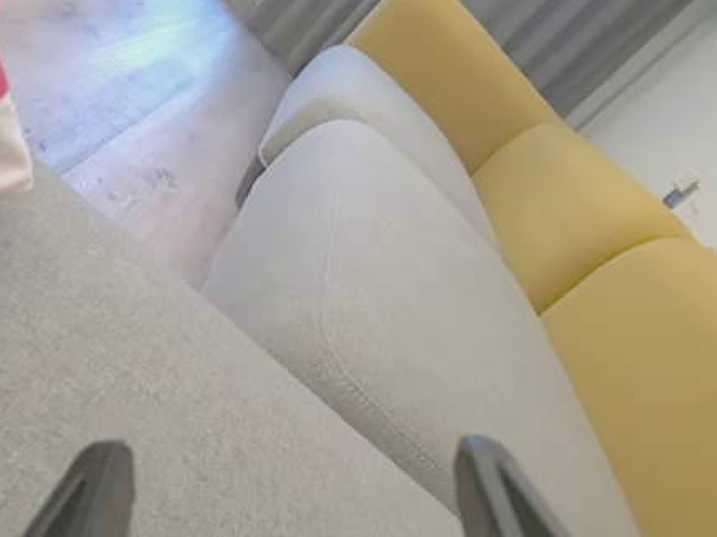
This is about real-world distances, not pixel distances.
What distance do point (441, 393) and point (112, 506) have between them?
0.631m

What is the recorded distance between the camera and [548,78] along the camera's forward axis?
12.286 ft

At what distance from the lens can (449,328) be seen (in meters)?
0.856

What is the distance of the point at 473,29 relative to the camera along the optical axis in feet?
9.321

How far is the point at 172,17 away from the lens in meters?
2.641

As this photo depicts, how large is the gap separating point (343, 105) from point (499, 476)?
1.719 metres

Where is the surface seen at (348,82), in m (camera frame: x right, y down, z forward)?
(-0.028, -0.418, 1.950)

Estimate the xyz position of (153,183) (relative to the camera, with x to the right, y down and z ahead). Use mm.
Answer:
(-390, -160, 1564)

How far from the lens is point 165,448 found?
284 millimetres

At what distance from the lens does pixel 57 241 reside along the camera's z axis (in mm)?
347

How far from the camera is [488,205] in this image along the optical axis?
2495 mm

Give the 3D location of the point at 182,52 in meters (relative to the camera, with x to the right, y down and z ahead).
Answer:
(-0.514, -0.619, 2.441)

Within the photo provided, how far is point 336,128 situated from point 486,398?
845 mm

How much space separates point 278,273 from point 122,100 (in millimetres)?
1094

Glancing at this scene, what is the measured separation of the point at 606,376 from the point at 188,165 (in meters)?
0.965

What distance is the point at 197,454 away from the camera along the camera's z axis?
30.0 centimetres

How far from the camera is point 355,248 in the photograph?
34.32 inches
